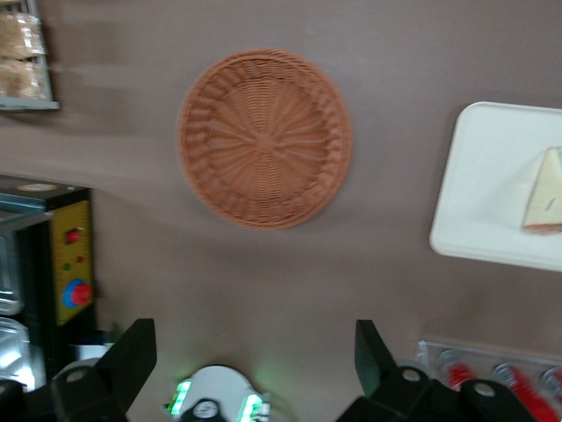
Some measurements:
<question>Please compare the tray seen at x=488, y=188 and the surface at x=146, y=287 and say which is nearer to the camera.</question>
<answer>The tray seen at x=488, y=188.</answer>
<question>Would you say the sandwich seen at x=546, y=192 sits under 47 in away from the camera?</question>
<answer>Yes.</answer>
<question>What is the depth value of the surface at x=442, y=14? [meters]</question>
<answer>Approximately 0.530 m.</answer>
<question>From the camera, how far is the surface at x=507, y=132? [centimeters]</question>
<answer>Approximately 55.9 cm.</answer>
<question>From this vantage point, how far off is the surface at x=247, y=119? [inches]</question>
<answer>Approximately 23.5 in.</answer>
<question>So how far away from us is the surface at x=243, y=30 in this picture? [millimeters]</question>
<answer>Approximately 572 mm.</answer>
